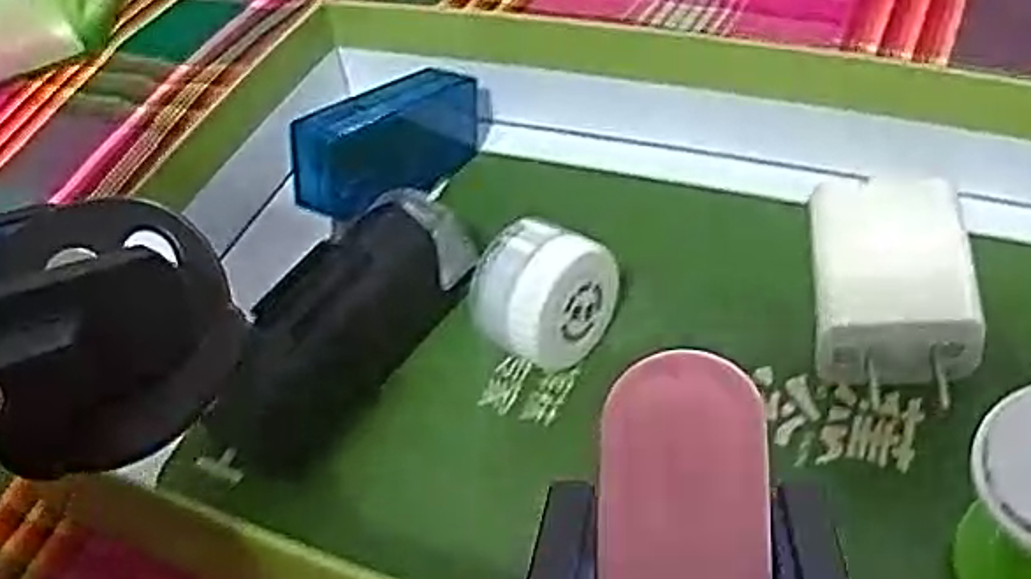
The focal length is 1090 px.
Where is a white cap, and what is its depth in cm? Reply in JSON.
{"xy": [548, 291], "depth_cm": 20.3}
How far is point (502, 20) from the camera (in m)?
0.26
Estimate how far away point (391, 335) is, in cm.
21.8
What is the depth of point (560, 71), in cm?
26.3
